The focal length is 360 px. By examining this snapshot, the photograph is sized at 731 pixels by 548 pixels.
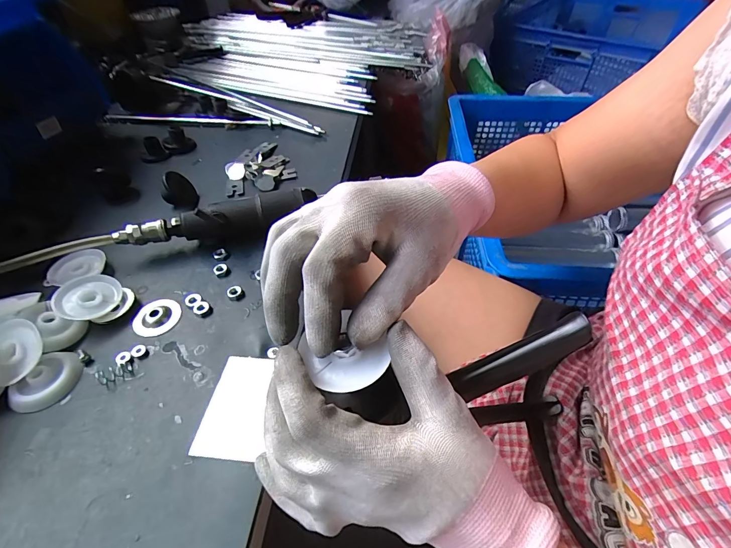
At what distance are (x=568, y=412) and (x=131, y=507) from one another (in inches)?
12.52

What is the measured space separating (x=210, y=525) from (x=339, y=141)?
1.603ft

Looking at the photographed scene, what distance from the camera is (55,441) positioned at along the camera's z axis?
0.252 meters

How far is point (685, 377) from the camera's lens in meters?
0.172

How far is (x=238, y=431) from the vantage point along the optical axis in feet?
0.816

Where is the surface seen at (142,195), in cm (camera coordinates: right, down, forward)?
(-28.7, -10.1, 46.5)

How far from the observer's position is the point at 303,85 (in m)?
0.731

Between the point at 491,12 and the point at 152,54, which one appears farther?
the point at 491,12

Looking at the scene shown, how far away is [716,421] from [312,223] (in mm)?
204

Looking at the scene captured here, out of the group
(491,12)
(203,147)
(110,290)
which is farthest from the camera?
(491,12)

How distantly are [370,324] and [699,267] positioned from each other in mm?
153

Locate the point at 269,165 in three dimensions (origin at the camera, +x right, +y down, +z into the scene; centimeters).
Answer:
(-13.0, -14.8, 49.0)

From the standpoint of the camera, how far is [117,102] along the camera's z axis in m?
0.630

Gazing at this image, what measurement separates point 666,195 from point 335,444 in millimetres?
234

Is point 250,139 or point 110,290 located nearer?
point 110,290

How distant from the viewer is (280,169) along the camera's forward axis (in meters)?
0.484

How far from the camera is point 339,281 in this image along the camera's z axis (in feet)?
0.579

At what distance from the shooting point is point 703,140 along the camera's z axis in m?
0.209

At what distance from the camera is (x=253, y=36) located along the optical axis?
38.79 inches

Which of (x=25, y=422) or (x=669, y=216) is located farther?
(x=25, y=422)

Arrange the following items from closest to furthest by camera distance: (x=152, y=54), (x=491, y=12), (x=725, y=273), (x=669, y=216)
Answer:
1. (x=725, y=273)
2. (x=669, y=216)
3. (x=152, y=54)
4. (x=491, y=12)

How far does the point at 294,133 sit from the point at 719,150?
1.695 ft

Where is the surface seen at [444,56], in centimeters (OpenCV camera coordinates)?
(20.2, -55.9, 92.6)
